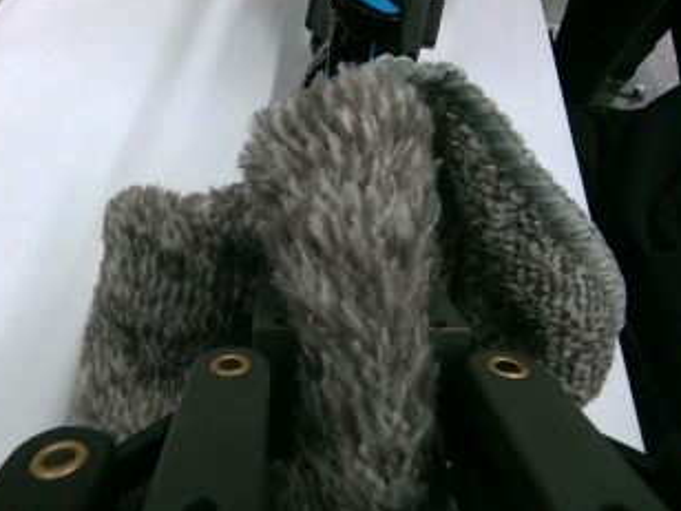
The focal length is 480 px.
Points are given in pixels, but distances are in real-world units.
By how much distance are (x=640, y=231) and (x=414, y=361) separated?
0.269 m

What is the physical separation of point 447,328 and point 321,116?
0.043 meters

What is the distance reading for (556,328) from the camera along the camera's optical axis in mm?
103

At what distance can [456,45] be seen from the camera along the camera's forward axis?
256 mm

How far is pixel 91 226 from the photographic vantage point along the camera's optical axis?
0.165 meters

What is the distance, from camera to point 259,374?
0.070m

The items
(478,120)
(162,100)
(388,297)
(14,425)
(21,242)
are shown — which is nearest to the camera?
(388,297)

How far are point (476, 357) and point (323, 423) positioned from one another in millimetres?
26

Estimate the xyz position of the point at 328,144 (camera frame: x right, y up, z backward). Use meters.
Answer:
(-0.002, 0.019, -0.083)

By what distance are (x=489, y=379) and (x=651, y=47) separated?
54.79 inches

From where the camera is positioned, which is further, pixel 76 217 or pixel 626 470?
pixel 76 217

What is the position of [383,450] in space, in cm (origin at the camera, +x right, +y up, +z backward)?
(0.6, -2.8, -7.0)

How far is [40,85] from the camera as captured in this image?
19.1cm

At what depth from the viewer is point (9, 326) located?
0.468 feet

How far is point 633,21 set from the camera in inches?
17.37

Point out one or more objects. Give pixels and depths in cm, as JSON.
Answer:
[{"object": "grey fleece-lined sock", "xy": [359, 246], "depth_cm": 7.7}]

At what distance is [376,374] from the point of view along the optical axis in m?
0.073

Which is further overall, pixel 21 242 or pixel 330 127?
pixel 21 242
